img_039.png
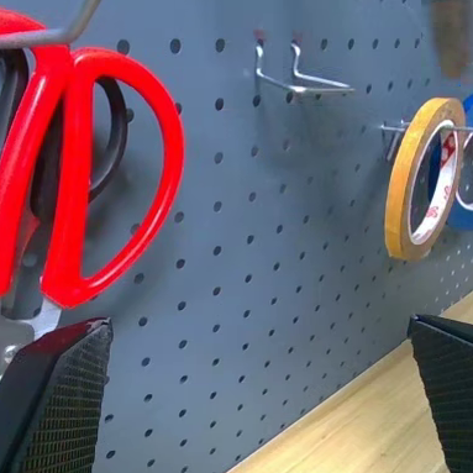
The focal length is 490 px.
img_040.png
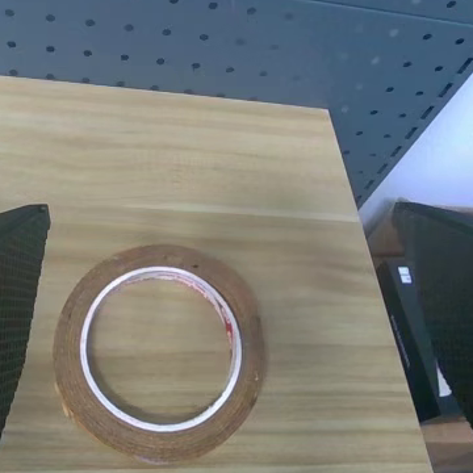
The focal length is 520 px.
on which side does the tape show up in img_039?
Right
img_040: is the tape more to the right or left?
Left
